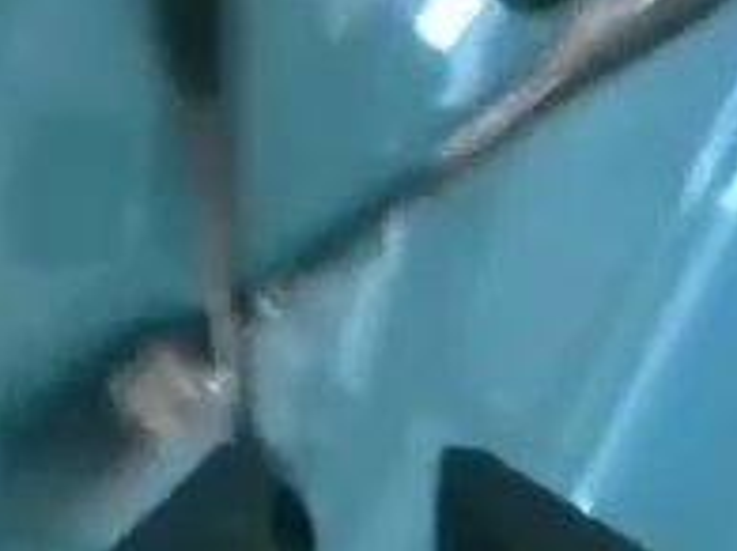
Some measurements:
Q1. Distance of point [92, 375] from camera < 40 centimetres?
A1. Yes.

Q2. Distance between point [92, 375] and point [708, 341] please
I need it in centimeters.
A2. Estimated: 11.6 centimetres.

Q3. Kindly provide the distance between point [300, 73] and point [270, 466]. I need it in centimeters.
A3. It comes to 7.8 centimetres.

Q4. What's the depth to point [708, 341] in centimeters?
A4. Point [708, 341] sits about 22.9 centimetres away.

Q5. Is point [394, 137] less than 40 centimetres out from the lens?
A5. Yes.

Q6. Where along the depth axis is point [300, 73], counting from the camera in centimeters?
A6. The depth is 23.0 centimetres.

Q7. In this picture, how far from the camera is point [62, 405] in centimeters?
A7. Roughly 23.7 centimetres from the viewpoint.

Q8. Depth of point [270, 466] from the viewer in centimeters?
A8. Approximately 24.4 centimetres.

